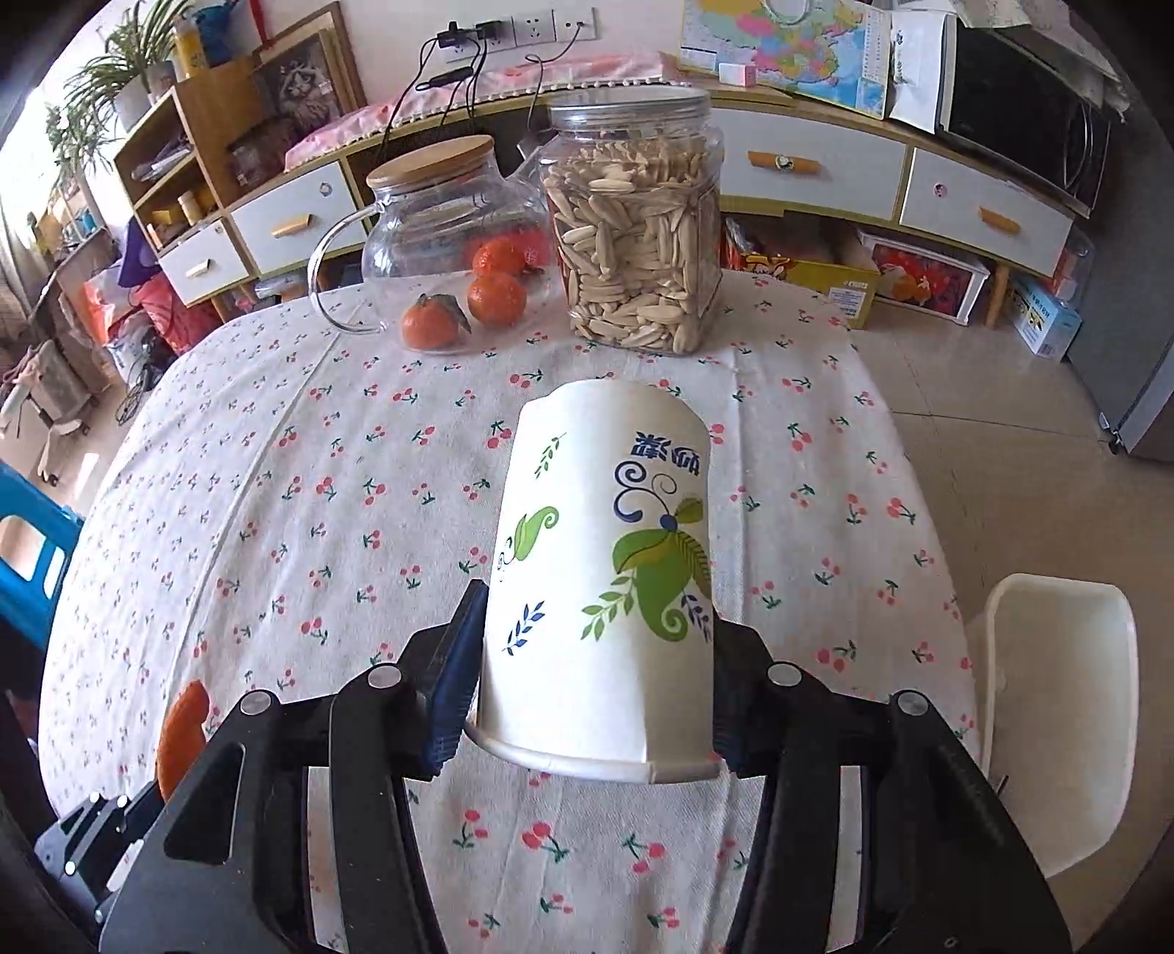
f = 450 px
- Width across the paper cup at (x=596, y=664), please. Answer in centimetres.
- Probably around 4.7 cm.
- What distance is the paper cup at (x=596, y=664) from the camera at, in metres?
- Roughly 0.073 m from the viewpoint.
